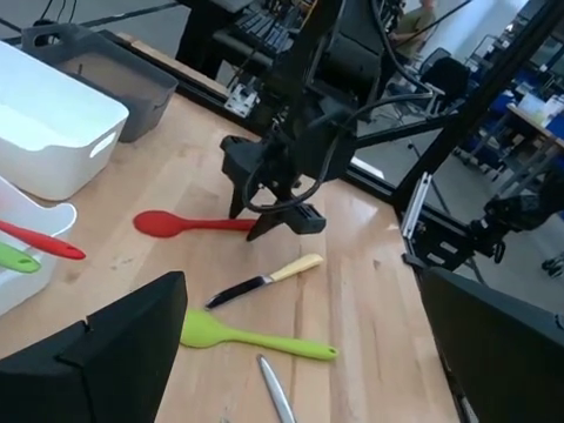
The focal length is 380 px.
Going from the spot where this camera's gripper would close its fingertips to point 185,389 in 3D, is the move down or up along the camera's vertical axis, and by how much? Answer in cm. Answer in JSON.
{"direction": "down", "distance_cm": 13.2}

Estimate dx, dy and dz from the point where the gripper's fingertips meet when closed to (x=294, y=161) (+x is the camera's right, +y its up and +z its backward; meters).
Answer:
(0.007, 0.071, -0.281)

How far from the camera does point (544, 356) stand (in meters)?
0.067

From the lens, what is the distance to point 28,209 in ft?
1.048

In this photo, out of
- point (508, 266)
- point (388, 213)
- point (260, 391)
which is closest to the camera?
point (260, 391)

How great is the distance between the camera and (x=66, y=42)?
605 mm

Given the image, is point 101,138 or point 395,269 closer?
point 101,138

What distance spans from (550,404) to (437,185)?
399.4cm

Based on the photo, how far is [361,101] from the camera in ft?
1.413

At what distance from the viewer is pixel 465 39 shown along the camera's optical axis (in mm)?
4437

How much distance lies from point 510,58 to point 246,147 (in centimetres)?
53.2

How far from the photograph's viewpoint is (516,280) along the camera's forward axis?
307.1cm

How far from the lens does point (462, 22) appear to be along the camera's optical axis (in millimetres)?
4351

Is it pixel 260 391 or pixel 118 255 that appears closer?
pixel 260 391

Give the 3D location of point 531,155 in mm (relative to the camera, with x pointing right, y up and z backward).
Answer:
(2658, 595, -4149)

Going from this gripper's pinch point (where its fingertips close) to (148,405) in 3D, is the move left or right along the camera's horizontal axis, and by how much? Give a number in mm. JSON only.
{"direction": "left", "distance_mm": 35}

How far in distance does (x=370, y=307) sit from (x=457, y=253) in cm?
46.4

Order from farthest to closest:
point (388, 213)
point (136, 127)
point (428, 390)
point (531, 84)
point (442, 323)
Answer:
point (531, 84)
point (388, 213)
point (136, 127)
point (428, 390)
point (442, 323)

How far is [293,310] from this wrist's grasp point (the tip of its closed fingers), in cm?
36.0

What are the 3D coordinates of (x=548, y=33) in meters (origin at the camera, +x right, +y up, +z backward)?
(0.451, 0.302, -0.662)

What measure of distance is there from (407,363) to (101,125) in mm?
492

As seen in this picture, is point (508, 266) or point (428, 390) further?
point (508, 266)

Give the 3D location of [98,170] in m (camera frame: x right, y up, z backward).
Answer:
(-0.228, 0.050, -0.461)

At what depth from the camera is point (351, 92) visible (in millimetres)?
426

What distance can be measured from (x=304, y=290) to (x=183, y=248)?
0.538ft

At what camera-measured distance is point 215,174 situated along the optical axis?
60.6 cm

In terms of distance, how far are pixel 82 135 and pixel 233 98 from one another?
1.339 feet
